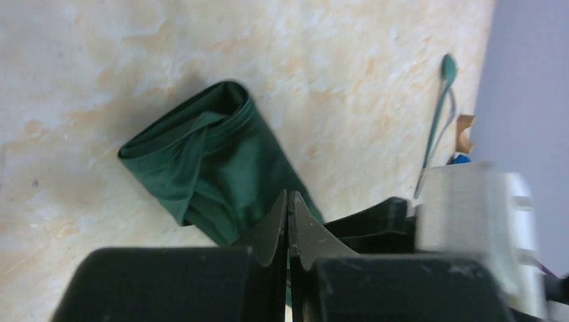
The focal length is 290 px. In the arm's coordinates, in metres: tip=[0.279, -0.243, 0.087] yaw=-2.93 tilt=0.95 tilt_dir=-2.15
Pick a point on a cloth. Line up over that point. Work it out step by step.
Cloth: at (206, 160)
Going straight down, the gripper lands at: (223, 173)
Offset right in the picture ≈ -0.009 m
Offset up in the picture ≈ 0.010 m
Picture right, in the arm's axes = (cos(yaw), sin(yaw)) = (cos(-2.93), sin(-2.93)) = (-0.978, -0.210)
Picture up, in the arm's axes = (-sin(yaw), cos(yaw)) = (0.210, -0.978)
Move = offset right × picture right + offset up × picture up = -0.009 × (-0.978, -0.210) + 0.010 × (0.210, -0.978) = (0.011, -0.008) m
Target = tip + move = (0.279, -0.243) + (0.011, -0.008) = (0.290, -0.251) m
Length of the move = √(0.011² + (-0.008)²) = 0.014 m
Already lined up (within 0.02 m)? 0.014 < 0.02, so yes
